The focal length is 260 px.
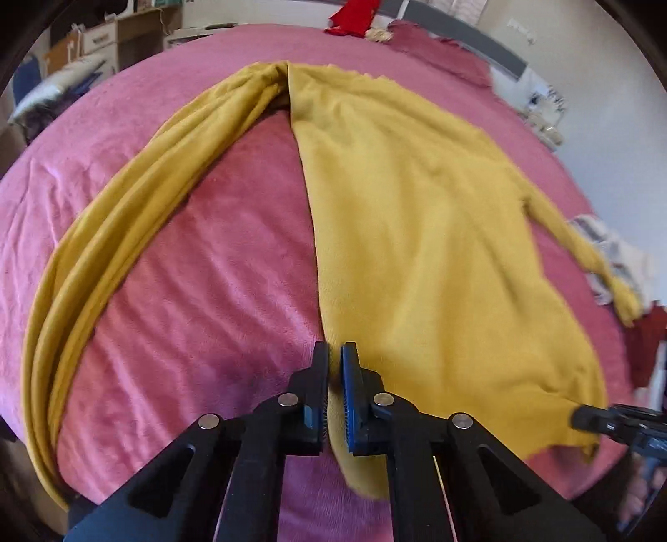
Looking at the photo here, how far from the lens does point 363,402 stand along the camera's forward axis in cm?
8.3

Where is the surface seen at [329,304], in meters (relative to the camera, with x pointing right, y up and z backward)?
(-0.002, -0.012, -0.153)

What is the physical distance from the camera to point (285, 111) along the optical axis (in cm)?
26.4

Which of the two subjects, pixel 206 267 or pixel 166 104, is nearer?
pixel 206 267

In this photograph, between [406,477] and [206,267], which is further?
[206,267]

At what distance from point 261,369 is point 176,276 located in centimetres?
8.5

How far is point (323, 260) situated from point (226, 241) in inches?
2.75

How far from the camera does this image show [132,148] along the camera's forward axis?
194 mm

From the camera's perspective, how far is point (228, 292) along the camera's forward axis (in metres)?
0.150

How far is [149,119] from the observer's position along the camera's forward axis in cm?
22.3

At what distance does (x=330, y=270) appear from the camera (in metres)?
0.163

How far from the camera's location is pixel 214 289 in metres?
0.149

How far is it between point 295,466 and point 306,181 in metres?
0.207

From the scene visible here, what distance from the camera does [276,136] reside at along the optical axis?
0.234m

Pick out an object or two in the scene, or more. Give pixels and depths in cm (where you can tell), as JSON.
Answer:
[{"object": "pink bed", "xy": [201, 257], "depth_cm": 15.9}, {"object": "yellow garment", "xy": [416, 217]}]

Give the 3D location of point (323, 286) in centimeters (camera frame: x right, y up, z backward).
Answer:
(-0.5, -0.2, -15.8)

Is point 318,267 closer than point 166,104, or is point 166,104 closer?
point 318,267

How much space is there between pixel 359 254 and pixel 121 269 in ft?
0.582
